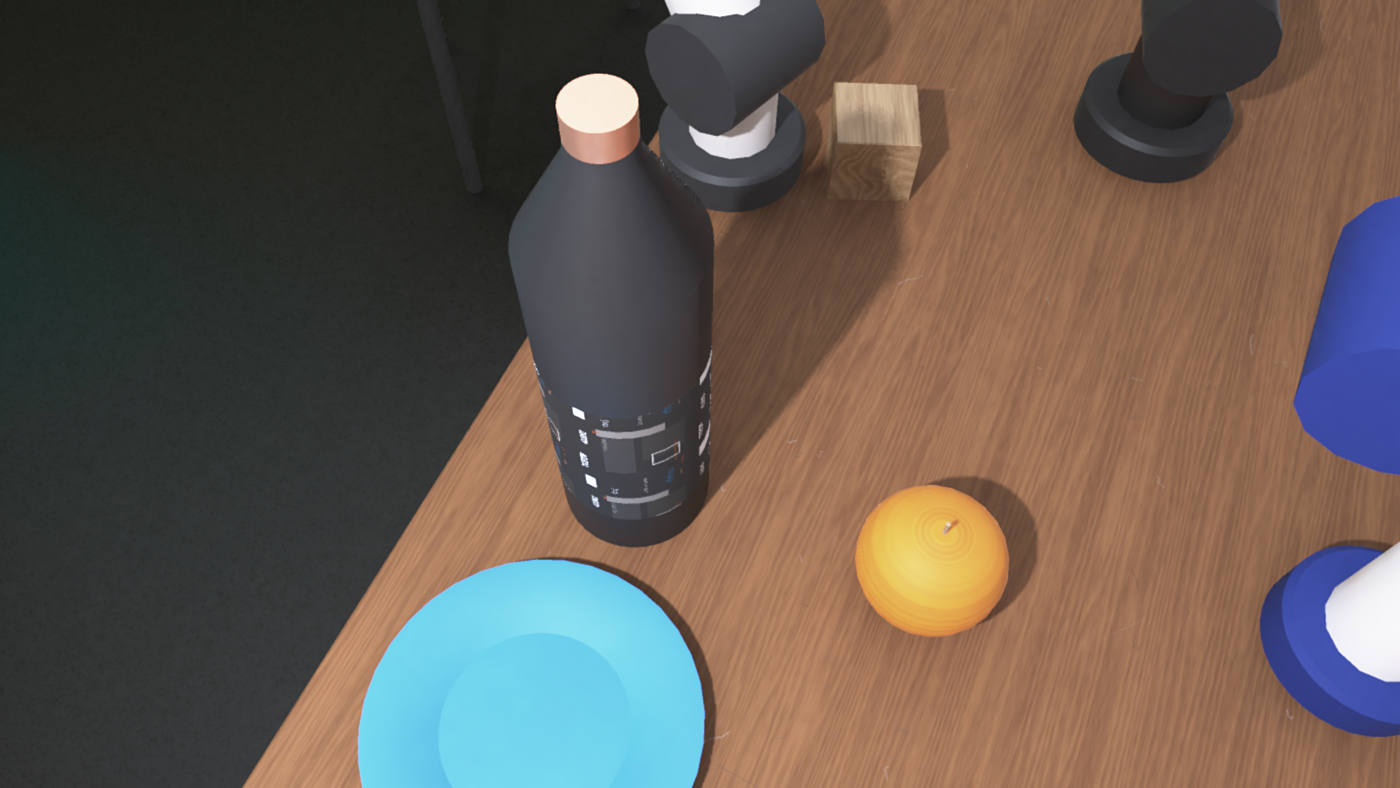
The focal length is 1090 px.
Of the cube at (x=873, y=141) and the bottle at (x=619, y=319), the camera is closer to the bottle.
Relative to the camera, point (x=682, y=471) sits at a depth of 58cm.
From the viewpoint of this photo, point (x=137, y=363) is 170cm away.
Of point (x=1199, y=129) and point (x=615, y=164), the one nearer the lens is point (x=615, y=164).
